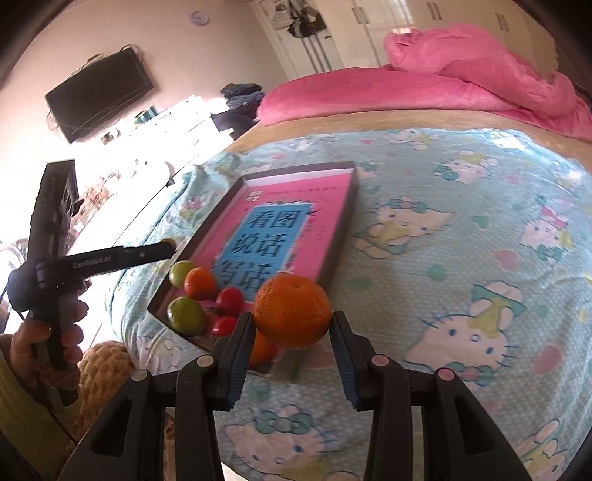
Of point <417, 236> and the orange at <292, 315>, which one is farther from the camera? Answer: Point <417, 236>
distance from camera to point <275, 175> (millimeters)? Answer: 385 mm
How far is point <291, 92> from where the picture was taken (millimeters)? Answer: 700 mm
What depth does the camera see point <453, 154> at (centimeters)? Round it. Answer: 29 cm
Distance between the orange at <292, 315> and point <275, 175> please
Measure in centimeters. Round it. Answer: 33 cm
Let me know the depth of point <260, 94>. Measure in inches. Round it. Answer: 71 in
